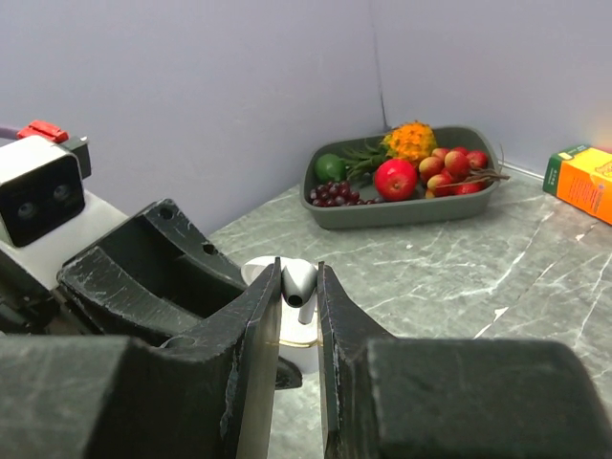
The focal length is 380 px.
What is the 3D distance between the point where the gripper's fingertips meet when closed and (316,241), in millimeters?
541

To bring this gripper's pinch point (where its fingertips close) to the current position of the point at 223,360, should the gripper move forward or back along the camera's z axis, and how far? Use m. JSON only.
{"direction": "back", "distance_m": 0.092}

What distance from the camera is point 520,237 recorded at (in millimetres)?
590

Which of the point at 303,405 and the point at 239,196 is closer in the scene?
the point at 303,405

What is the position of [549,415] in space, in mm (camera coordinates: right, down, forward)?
(19, 15, 30)

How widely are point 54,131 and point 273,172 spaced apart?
0.654 metres

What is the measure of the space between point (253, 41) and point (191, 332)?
730mm

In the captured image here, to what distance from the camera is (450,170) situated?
650mm

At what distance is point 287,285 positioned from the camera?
5.58 inches

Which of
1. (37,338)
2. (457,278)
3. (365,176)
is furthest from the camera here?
(365,176)

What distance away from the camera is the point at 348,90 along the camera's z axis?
2.882 feet

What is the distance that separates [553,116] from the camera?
0.647m

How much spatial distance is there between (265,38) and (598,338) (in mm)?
709

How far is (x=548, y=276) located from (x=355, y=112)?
1.885ft

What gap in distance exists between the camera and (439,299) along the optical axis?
53.5 centimetres

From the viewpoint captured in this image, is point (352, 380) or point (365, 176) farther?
point (365, 176)

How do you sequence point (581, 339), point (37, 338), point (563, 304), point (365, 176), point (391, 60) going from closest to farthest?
point (37, 338)
point (581, 339)
point (563, 304)
point (365, 176)
point (391, 60)

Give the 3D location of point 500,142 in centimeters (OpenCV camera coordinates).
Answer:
(38.0, -17.3, 75.7)

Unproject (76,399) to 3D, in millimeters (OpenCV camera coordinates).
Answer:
(-19, 14, 31)

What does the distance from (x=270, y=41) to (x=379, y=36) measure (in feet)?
0.900

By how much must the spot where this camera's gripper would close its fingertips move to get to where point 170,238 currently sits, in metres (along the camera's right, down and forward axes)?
(-0.075, -0.012, 0.062)

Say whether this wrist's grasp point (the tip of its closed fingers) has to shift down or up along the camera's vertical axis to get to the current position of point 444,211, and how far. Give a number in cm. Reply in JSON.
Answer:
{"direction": "up", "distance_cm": 4.5}

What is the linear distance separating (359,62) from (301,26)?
0.174 m

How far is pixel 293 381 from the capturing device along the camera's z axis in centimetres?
17.7

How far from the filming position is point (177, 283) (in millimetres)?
223

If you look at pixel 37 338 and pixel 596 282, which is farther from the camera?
pixel 596 282

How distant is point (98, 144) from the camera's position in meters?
0.625
